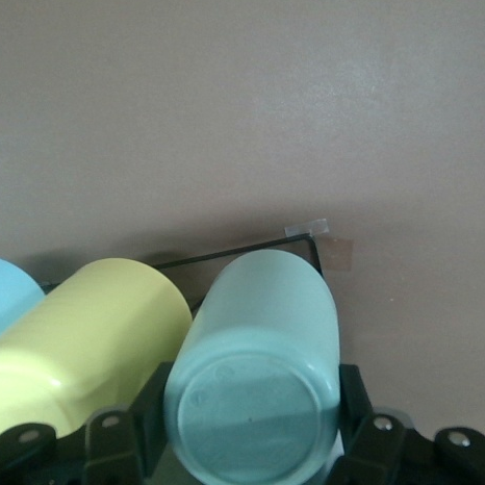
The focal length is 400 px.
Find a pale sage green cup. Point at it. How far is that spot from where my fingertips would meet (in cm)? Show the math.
Where the fingertips would meet: at (261, 383), depth ≈ 16.4 cm
Pale sage green cup: at (258, 377), depth ≈ 12.0 cm
Forward = object depth - fingertip depth = 12.0 - 16.4 = -4.4 cm
Right of the fingertips ≈ 0.2 cm
Down from the fingertips ≈ -1.8 cm
Straight-line distance = √(forward² + right² + down²) = √((-4.4)² + 0.2² + (-1.8)²) = 4.8 cm
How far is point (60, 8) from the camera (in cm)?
26.4
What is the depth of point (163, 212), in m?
0.288
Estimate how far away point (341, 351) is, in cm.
30.3
